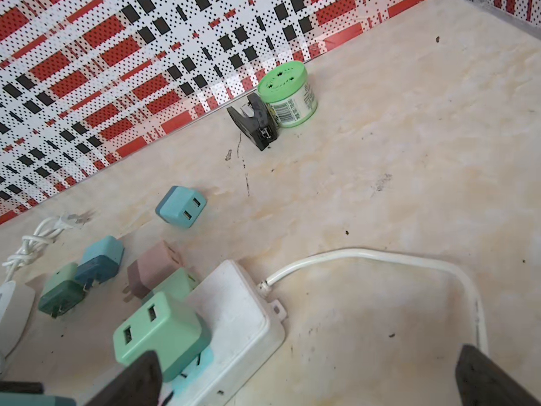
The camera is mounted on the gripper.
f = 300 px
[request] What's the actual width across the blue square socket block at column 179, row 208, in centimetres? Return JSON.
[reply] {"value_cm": 4.8}
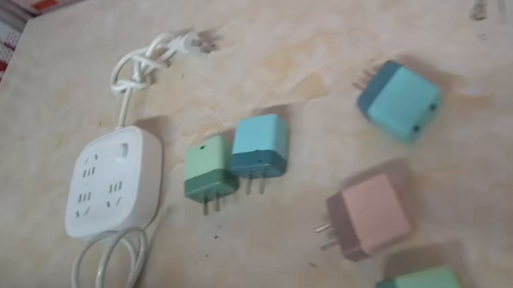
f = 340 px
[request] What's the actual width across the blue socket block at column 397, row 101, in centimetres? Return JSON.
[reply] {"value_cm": 4.9}
